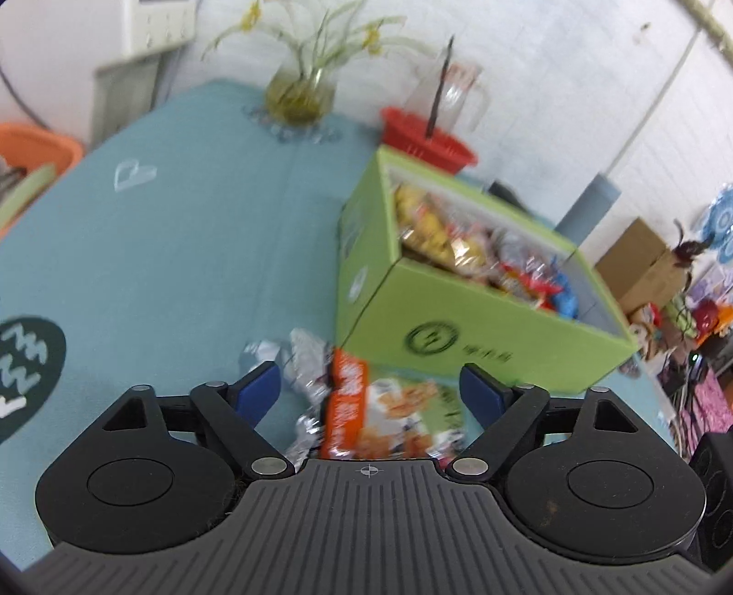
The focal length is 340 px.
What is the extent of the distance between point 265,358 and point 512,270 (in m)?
0.195

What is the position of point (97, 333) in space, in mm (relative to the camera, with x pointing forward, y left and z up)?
(152, 164, -28)

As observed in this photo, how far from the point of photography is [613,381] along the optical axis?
380 millimetres

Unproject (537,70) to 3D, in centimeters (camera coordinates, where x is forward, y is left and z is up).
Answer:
(52.1, -32.5, 42.9)

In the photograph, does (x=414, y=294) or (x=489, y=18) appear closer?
(x=414, y=294)

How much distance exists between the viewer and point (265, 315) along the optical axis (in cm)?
22.2

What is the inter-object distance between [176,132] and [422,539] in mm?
433

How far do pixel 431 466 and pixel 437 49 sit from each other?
0.656 m

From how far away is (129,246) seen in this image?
202 millimetres

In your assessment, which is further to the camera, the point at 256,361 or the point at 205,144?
the point at 205,144

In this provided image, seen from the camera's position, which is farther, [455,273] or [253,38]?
[253,38]

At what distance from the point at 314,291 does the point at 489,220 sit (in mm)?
197

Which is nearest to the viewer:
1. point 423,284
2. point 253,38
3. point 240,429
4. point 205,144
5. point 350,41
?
point 240,429

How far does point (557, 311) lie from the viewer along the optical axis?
299 mm

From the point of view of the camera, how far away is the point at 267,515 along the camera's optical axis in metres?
0.047

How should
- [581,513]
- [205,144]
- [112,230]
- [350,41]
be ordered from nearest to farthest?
1. [581,513]
2. [112,230]
3. [205,144]
4. [350,41]

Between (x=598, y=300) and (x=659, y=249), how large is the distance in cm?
63.1

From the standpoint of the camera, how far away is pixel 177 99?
1.270ft

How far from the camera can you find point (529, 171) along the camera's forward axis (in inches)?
26.89

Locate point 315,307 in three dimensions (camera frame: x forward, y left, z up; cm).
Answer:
(24.7, 4.2, -1.5)

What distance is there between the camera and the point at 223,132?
14.54 inches

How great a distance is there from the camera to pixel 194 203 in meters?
0.263

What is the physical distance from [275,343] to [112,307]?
0.366 ft
